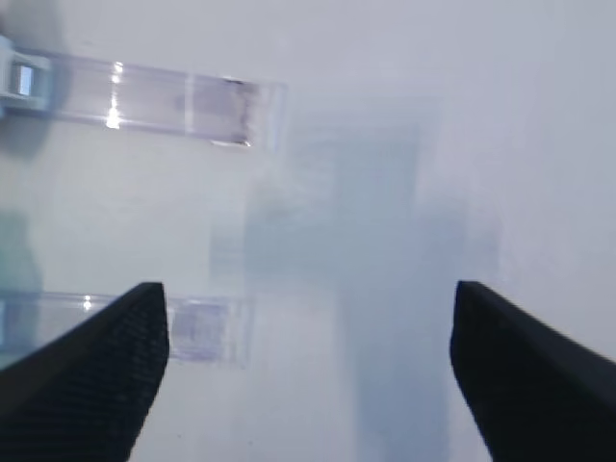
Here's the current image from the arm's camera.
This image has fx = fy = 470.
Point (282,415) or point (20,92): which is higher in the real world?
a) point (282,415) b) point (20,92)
b)
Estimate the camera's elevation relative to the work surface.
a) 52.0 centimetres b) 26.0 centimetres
b)
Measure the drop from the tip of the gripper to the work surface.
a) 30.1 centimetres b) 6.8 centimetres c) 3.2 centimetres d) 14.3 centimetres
d)
